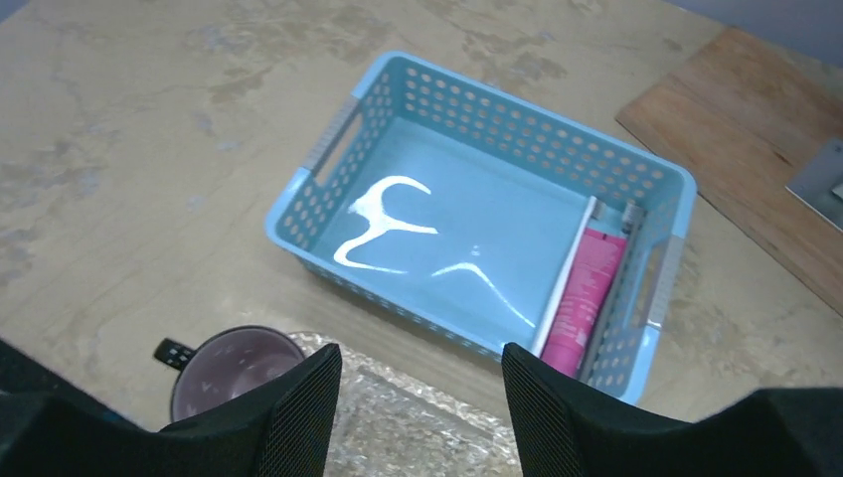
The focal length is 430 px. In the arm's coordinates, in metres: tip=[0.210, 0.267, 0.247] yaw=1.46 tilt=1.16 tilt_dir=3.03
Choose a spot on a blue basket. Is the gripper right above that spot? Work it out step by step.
Blue basket: pixel (434, 224)
Spot straight below the gripper: (419, 404)
Error right in the picture ≈ 0.015 m
Error up in the picture ≈ 0.163 m
Picture right, in the arm's axes = (cos(yaw), sin(yaw)) = (cos(1.46), sin(1.46)) = (0.111, 0.994)
Picture up, in the arm's axes = (-sin(yaw), cos(yaw)) = (-0.994, 0.111)
Move = error right * picture right + error up * picture up = 0.015 * (0.111, 0.994) + 0.163 * (-0.994, 0.111) = (-0.160, 0.033) m
New position = tip + move = (0.210, 0.267) + (-0.160, 0.033) = (0.050, 0.300) m
Length of the move = sqrt((-0.160)^2 + 0.033^2) = 0.163 m
Lined up (within 0.02 m)? 0.163 >= 0.02, so no
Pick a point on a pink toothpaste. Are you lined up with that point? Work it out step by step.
Pink toothpaste: pixel (598, 255)
Spot straight below the gripper: (419, 404)
Error right in the picture ≈ 0.166 m
Error up in the picture ≈ 0.126 m
Picture right, in the arm's axes = (cos(yaw), sin(yaw)) = (cos(1.46), sin(1.46)) = (0.111, 0.994)
Picture up, in the arm's axes = (-sin(yaw), cos(yaw)) = (-0.994, 0.111)
Move = error right * picture right + error up * picture up = 0.166 * (0.111, 0.994) + 0.126 * (-0.994, 0.111) = (-0.107, 0.179) m
New position = tip + move = (0.210, 0.267) + (-0.107, 0.179) = (0.103, 0.446) m
Length of the move = sqrt((-0.107)^2 + 0.179^2) = 0.209 m
Lined up (within 0.02 m)? 0.209 >= 0.02, so no
